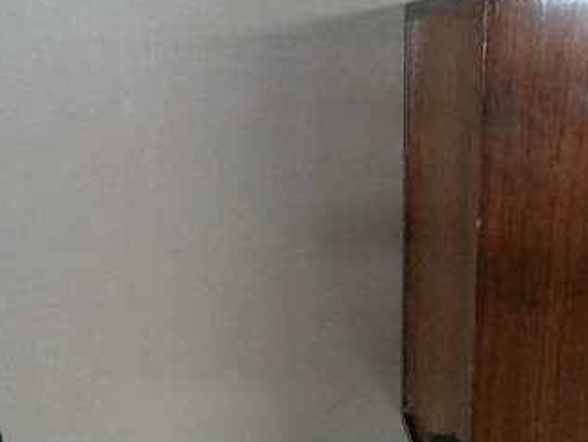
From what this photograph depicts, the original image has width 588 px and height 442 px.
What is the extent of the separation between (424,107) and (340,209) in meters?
0.125

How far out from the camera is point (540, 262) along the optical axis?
0.370m

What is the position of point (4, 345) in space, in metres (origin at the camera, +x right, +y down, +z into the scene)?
(-0.248, 0.106, 0.601)

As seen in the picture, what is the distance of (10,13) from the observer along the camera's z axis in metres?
0.531

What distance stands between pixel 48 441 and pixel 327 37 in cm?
42.2

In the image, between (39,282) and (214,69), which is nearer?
(214,69)

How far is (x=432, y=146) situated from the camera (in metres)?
0.463

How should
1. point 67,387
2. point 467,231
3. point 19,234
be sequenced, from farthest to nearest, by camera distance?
1. point 67,387
2. point 19,234
3. point 467,231

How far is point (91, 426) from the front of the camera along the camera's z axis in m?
0.624

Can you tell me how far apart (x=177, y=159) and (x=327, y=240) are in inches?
5.40

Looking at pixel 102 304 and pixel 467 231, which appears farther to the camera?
pixel 102 304

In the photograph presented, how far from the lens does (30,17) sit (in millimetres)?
532

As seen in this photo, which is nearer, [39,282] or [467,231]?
[467,231]

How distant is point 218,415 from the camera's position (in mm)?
625

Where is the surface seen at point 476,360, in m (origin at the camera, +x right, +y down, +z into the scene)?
(0.096, 0.073, 0.384)

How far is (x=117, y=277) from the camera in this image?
58.8 cm

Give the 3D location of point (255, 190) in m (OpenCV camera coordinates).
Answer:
(-0.032, -0.025, 0.573)

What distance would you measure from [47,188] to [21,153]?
0.034m

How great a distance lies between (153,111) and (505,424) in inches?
13.30

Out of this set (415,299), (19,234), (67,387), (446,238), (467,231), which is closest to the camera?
(467,231)

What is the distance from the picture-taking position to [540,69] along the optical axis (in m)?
0.346

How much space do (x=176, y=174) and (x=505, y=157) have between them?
11.42 inches

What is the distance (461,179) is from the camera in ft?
1.296
